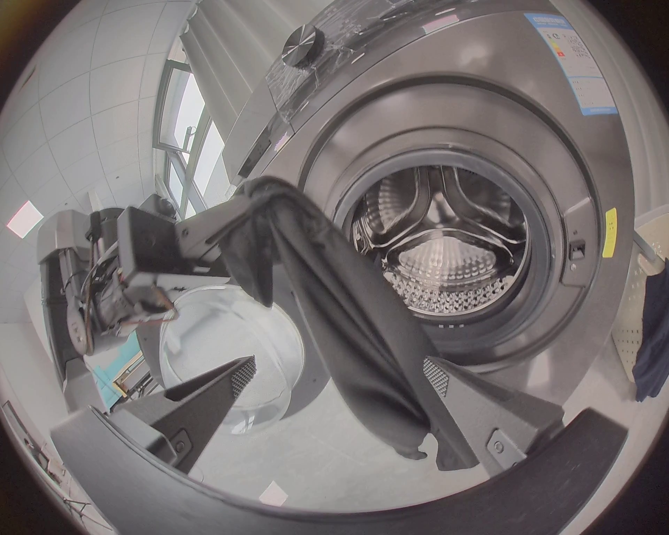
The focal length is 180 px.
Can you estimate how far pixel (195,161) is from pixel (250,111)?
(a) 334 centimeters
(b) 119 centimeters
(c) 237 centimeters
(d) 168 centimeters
c
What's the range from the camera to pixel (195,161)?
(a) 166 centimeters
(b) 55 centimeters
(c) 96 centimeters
a
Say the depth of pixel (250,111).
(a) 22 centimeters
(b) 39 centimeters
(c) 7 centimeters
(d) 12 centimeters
a
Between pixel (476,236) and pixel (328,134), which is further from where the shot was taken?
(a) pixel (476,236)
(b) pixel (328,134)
a
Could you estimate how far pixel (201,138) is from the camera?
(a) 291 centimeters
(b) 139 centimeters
b
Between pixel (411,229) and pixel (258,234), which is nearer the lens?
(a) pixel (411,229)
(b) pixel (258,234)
b
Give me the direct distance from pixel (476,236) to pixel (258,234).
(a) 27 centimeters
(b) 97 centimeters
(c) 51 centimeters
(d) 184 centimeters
c
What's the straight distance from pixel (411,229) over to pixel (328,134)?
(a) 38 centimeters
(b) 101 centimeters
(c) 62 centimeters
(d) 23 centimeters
a
